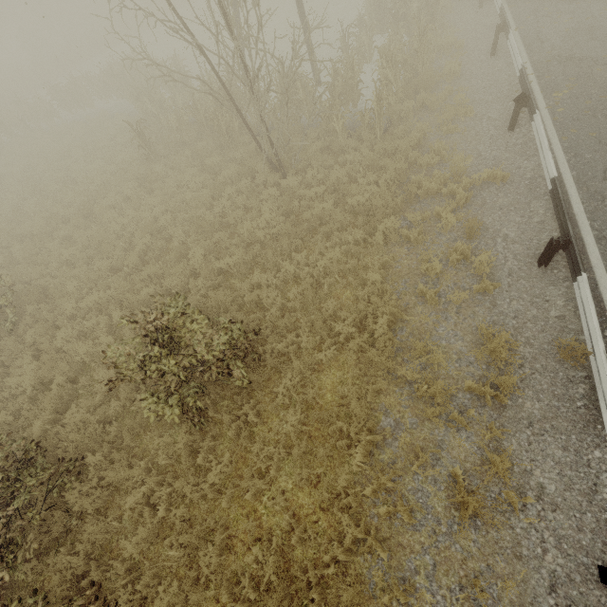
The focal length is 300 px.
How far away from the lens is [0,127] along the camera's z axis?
19.9 m

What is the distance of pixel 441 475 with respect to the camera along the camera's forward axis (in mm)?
4750

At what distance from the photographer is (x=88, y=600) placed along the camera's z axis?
14.5 feet

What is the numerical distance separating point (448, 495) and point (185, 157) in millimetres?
13704

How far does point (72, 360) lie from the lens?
779 centimetres

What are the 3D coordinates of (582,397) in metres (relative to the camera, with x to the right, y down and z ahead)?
(4.45, 1.50, 4.83)

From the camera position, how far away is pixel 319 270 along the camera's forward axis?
766 cm

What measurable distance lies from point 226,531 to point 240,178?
33.2 feet

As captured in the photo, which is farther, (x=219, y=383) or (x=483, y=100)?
(x=483, y=100)

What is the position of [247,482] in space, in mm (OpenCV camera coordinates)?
(-1005, 3185, 5406)

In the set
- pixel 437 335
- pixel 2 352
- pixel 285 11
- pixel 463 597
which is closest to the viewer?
pixel 463 597

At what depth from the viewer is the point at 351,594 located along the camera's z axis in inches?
162

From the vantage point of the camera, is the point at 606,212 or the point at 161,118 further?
the point at 161,118

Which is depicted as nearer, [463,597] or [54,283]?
[463,597]

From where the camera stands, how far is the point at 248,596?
468 centimetres

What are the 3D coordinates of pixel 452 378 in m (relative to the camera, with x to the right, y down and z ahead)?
(2.70, 1.36, 5.48)

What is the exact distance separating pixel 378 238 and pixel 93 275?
28.0ft

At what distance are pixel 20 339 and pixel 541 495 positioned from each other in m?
12.4

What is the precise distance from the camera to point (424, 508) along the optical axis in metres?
4.58

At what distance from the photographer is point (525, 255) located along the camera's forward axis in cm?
646

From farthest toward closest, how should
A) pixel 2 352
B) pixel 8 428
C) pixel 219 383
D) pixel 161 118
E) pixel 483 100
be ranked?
pixel 161 118 → pixel 483 100 → pixel 2 352 → pixel 8 428 → pixel 219 383

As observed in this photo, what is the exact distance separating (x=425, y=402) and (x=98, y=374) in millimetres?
7605
